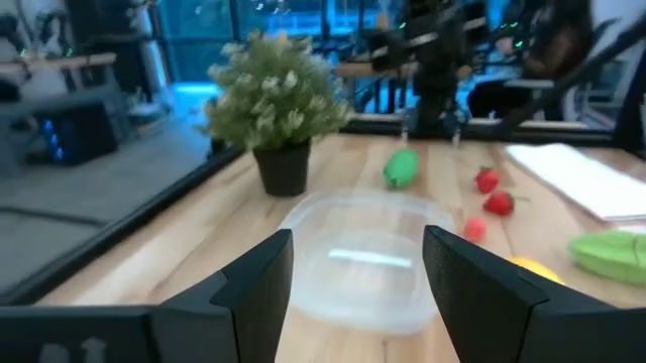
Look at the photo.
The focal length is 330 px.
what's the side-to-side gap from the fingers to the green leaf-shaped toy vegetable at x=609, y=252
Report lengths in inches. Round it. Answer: right by 10 inches
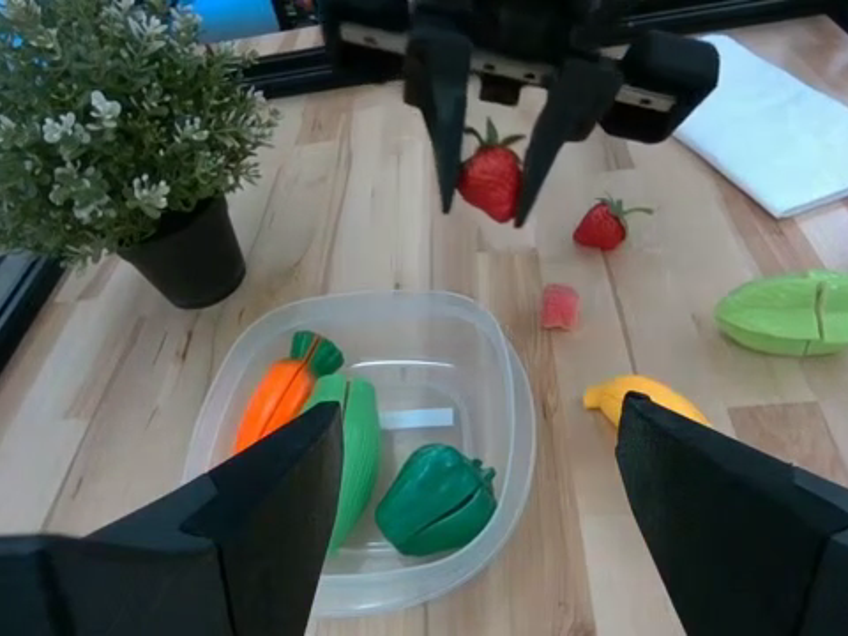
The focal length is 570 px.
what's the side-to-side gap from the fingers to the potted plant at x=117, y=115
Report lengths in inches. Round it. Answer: left by 7 inches
